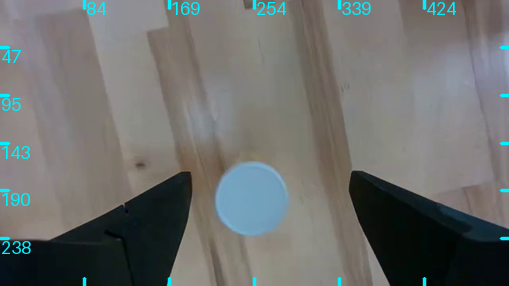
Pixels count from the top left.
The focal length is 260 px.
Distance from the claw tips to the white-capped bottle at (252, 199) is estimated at 0.021 meters.
